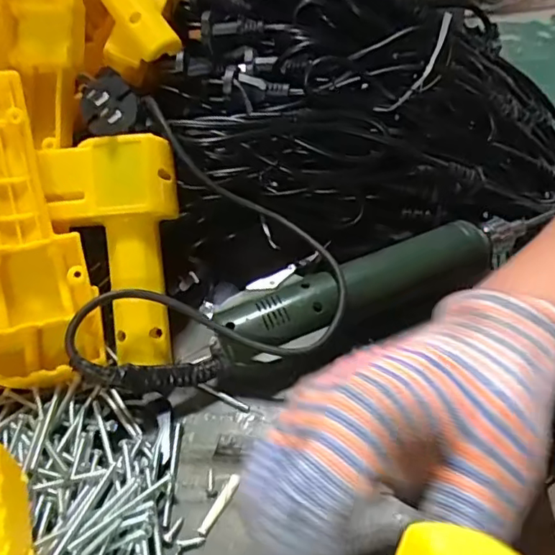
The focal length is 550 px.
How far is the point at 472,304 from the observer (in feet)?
0.668

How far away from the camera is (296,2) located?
41.2 cm

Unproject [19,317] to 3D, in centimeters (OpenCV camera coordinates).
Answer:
(-14.6, 2.3, 31.2)

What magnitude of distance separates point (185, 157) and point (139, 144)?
0.102 ft

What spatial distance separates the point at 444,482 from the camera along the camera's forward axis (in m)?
0.159

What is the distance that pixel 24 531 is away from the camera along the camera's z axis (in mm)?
240

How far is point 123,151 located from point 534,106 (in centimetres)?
35.6

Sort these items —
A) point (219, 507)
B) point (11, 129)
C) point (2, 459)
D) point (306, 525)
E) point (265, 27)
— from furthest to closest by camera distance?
point (265, 27) > point (11, 129) > point (219, 507) > point (2, 459) > point (306, 525)

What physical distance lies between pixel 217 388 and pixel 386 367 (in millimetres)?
164

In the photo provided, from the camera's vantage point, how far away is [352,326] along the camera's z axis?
1.130 feet

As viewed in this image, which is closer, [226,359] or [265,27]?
[226,359]

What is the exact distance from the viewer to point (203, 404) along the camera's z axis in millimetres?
333

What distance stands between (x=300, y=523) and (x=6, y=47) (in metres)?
0.347

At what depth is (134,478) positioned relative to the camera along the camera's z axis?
0.283m

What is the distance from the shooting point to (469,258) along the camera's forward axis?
14.16 inches

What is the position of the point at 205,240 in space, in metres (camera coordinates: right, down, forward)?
(-0.051, -0.026, 0.389)

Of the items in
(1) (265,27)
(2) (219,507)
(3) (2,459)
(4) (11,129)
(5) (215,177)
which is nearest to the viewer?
(3) (2,459)

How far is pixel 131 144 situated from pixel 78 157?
0.032m

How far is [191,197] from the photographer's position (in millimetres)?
363

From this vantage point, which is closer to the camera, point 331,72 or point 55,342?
point 55,342

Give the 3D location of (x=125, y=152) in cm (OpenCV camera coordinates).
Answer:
(-9.0, -7.4, 32.7)

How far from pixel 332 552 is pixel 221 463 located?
0.169 m

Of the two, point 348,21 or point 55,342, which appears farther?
point 348,21
